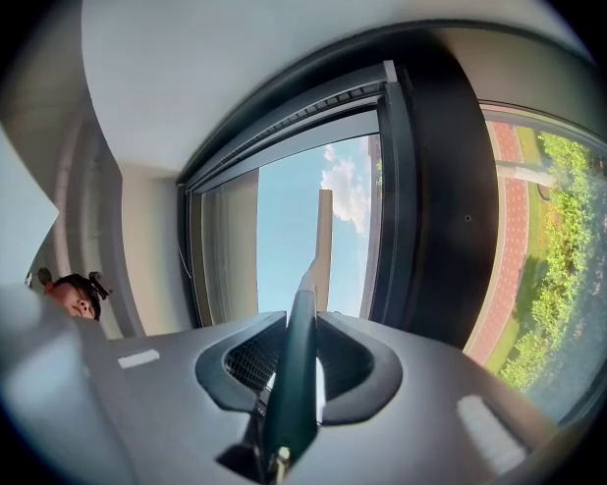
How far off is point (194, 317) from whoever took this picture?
589 millimetres.
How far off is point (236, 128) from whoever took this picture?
218 millimetres.
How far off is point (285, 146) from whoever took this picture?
227 millimetres.
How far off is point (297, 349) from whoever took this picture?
81 millimetres.
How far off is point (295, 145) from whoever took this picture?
223 millimetres.
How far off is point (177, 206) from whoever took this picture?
523 millimetres.
